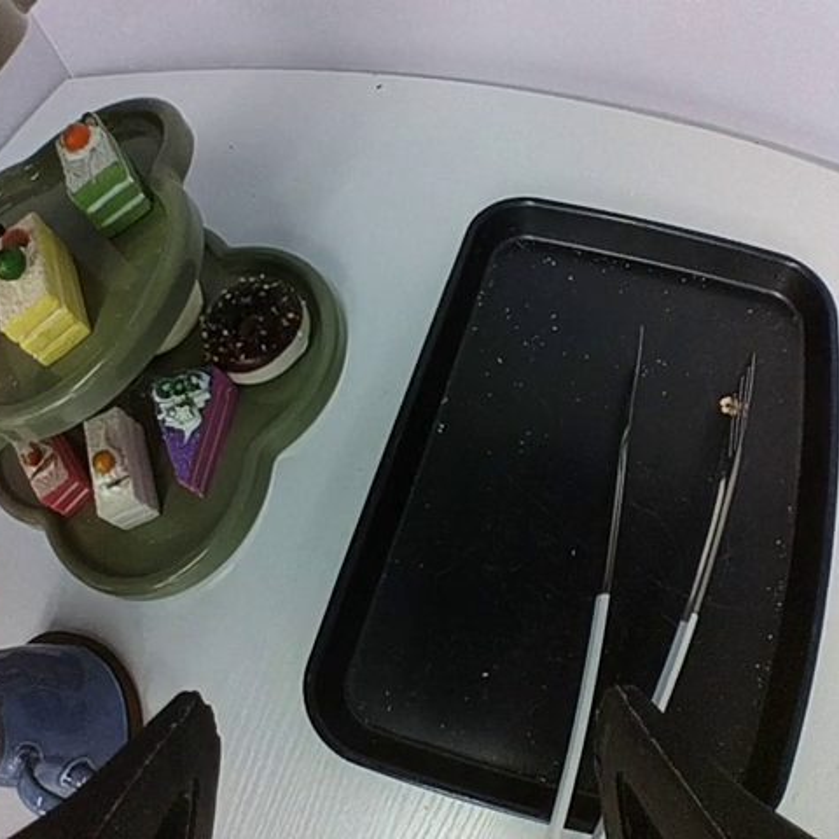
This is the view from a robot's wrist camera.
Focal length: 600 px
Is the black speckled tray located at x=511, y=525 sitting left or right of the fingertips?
Right
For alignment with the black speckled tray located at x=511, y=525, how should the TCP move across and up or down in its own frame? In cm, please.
Right by 5.5 cm and down by 9.7 cm
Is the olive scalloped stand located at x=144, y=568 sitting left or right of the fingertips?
Left
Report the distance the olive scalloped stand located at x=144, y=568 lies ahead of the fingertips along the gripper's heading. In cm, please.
About 18.8 cm
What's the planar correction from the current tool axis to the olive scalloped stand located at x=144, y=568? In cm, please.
Left by 15.1 cm and down by 13.0 cm
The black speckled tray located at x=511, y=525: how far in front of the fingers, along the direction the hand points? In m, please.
About 0.190 m
